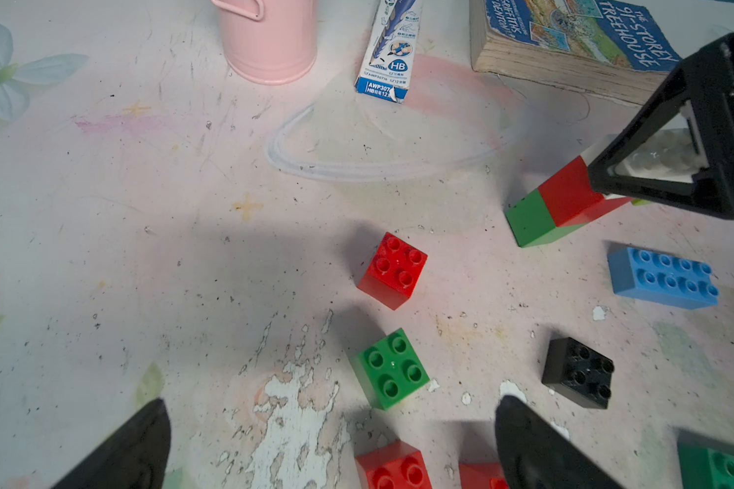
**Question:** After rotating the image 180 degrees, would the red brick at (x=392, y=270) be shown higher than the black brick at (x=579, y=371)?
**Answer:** No.

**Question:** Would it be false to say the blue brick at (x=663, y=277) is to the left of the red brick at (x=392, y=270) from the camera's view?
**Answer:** Yes.

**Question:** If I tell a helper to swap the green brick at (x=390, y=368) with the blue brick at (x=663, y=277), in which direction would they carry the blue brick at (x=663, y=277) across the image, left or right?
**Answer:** Left.

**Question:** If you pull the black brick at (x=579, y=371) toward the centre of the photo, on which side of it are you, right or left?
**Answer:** Left.

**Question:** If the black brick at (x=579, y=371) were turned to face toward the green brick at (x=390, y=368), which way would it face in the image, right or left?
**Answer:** Left.

